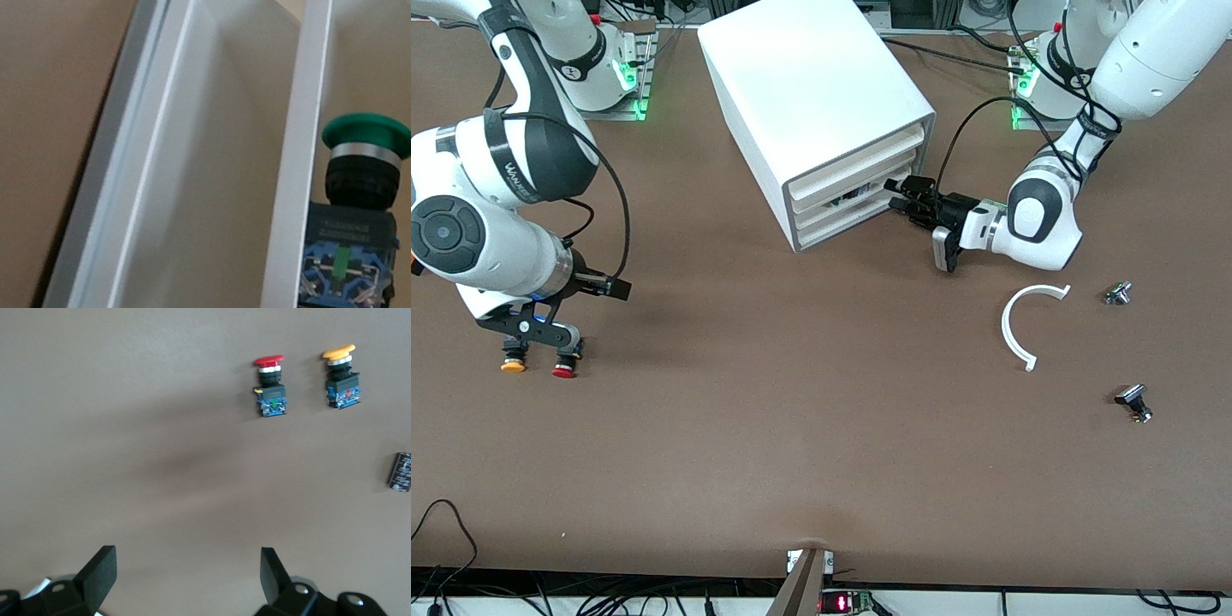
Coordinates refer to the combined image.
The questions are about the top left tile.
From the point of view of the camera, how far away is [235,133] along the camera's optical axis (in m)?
0.277

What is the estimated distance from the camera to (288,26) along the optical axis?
261 mm

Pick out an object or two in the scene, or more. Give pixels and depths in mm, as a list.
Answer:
- green button (354,228): 178 mm

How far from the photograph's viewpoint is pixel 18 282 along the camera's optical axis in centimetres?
18.6

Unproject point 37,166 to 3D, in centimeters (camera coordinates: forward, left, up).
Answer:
(19.6, 5.8, -0.5)

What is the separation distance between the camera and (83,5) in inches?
8.69

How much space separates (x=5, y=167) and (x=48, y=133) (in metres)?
0.024

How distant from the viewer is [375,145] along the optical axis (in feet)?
0.644

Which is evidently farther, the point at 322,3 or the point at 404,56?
the point at 404,56

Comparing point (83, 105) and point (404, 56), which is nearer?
point (83, 105)

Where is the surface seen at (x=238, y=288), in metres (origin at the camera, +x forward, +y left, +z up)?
(0.266, -0.017, -0.069)

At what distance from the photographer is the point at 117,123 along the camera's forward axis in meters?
0.215

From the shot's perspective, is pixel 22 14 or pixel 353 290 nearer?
pixel 353 290

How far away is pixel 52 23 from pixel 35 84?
0.081 feet

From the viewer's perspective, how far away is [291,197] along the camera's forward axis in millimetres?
181

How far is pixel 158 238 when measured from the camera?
0.210 m

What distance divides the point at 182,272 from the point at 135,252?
1.36 inches

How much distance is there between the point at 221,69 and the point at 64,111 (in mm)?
89
